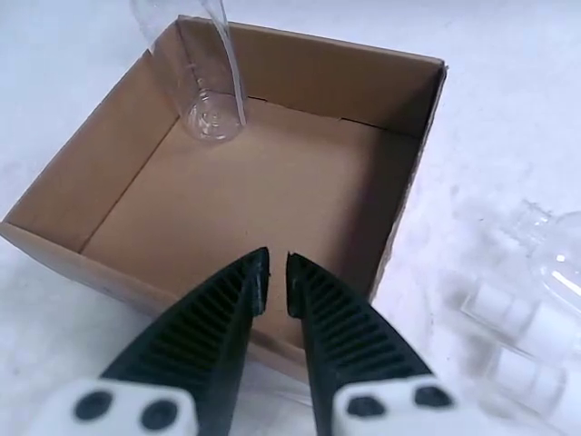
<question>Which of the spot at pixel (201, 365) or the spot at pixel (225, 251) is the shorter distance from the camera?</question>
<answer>the spot at pixel (201, 365)</answer>
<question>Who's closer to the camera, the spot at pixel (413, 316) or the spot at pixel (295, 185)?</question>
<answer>the spot at pixel (413, 316)</answer>
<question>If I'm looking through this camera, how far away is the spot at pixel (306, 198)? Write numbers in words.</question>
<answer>twenty-four centimetres</answer>
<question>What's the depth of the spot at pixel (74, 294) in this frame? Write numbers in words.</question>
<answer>twenty-two centimetres</answer>
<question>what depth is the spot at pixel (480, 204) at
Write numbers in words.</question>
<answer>twenty-three centimetres</answer>
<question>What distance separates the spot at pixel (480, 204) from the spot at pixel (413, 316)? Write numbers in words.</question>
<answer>eight centimetres</answer>
